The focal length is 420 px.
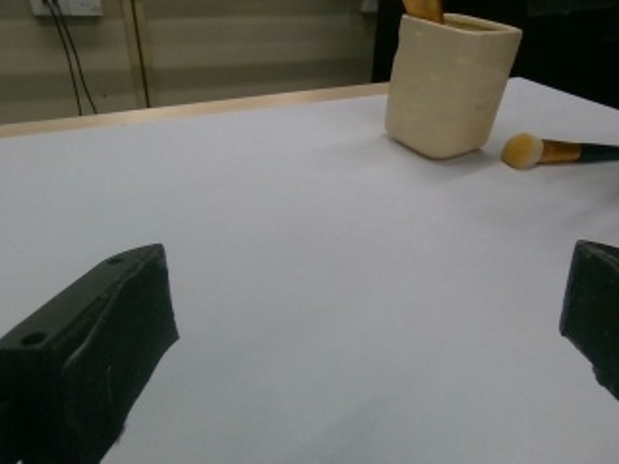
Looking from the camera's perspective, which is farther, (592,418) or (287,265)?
(287,265)

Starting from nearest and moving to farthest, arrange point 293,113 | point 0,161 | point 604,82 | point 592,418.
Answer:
point 592,418
point 0,161
point 293,113
point 604,82

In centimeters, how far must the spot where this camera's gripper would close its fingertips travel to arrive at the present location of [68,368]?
7.2

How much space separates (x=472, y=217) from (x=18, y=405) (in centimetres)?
29.2

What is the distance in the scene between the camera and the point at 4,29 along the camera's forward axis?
1136 millimetres

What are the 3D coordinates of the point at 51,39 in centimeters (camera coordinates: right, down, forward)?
(-73.0, -54.5, 119.9)

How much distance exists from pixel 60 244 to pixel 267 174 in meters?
0.15

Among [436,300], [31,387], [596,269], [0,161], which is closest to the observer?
[31,387]

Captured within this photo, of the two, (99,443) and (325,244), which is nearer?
(99,443)

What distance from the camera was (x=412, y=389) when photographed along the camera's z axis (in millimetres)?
181

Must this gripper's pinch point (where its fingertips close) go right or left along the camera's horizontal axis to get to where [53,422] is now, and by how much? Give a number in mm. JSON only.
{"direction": "left", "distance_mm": 51}

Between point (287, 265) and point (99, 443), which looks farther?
point (287, 265)

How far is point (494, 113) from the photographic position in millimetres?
369

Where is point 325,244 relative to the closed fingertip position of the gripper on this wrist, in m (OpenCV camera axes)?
(-0.004, 0.001, 0.151)

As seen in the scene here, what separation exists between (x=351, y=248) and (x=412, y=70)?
0.18 m

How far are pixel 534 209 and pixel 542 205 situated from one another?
1.2cm

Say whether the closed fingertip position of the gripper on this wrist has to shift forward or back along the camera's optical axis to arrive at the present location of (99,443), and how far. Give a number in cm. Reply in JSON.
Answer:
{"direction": "back", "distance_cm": 4.5}

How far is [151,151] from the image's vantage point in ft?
1.14

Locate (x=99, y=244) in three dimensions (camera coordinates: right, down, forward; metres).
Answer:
(-0.122, 0.007, 0.246)

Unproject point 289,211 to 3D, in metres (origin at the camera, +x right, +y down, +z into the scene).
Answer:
(-0.014, -0.014, 0.290)

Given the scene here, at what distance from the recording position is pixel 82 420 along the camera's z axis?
63mm

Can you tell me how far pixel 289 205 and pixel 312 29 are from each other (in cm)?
156.5

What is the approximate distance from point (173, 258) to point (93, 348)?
18.1 cm

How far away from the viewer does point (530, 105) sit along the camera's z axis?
21.18 inches

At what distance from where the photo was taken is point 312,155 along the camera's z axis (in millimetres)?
365

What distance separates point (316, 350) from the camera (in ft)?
0.64

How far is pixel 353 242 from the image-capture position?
266mm
